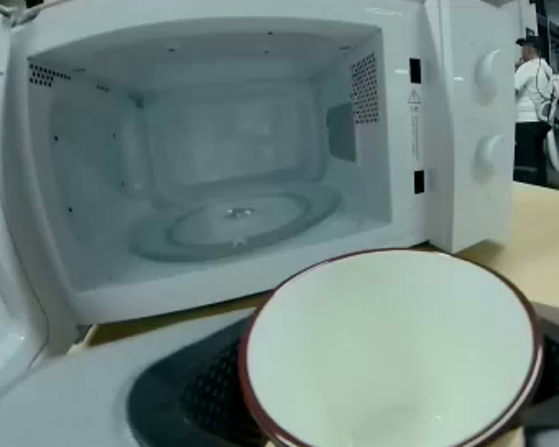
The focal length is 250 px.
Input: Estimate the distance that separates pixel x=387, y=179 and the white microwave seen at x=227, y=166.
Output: 30.2 cm
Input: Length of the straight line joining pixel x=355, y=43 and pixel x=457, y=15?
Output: 9.8 cm
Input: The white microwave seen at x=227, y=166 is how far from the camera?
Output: 43.7 cm
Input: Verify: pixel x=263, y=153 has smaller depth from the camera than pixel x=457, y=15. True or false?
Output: false
